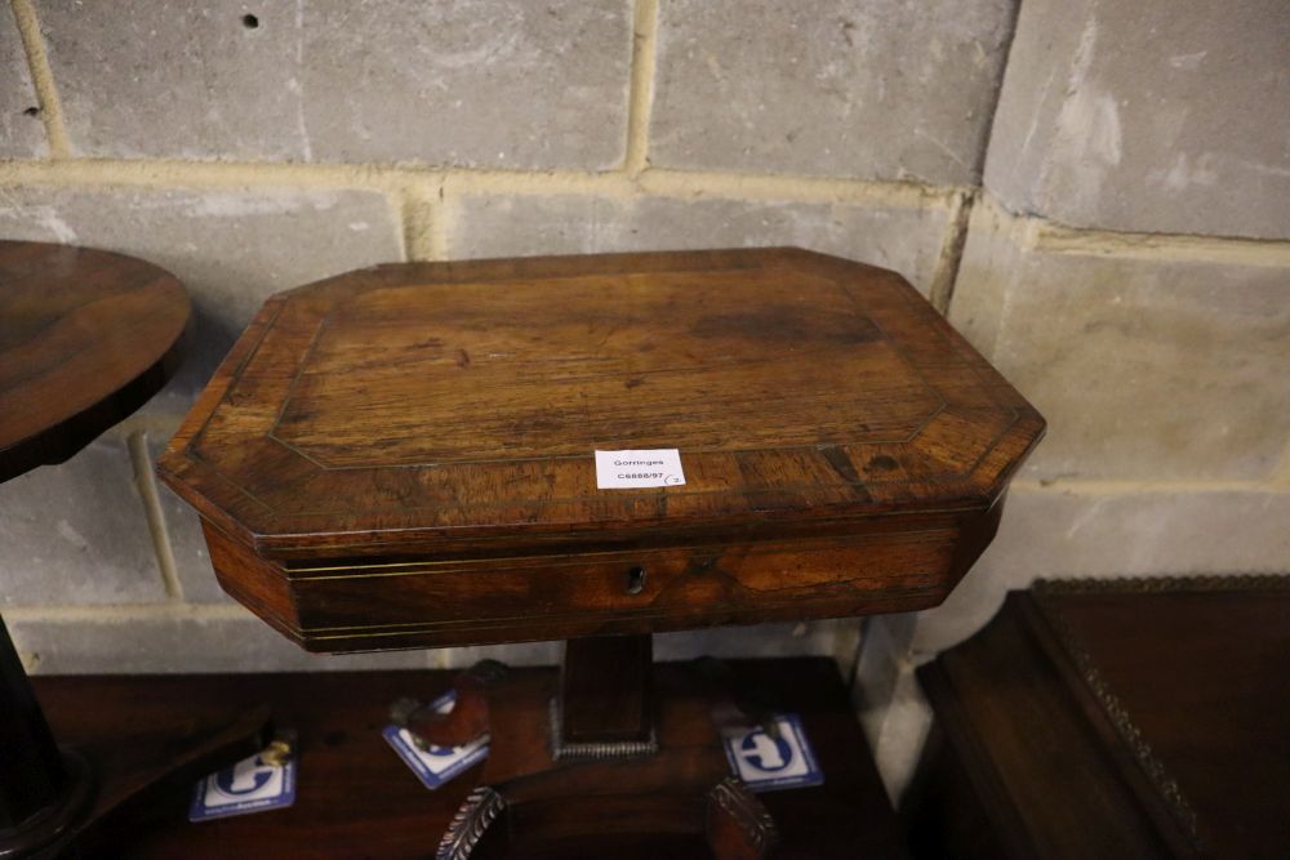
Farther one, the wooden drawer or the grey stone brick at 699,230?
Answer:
the grey stone brick
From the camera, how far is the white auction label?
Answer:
~66.6 centimetres
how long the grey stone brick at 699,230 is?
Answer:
~41.3 centimetres
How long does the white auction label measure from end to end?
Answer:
~4.8 centimetres
